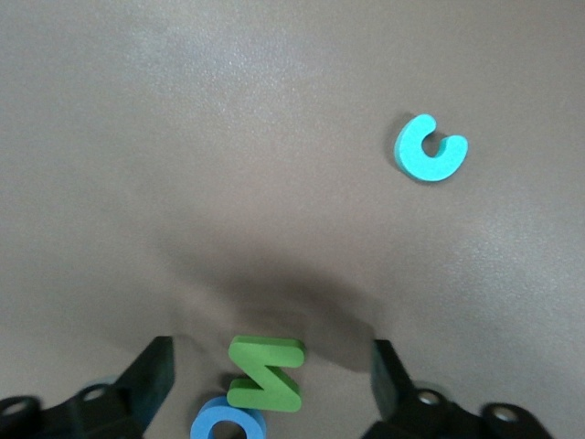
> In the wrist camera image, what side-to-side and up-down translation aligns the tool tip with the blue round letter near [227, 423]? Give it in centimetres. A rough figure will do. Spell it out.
Two centimetres to the left, three centimetres down
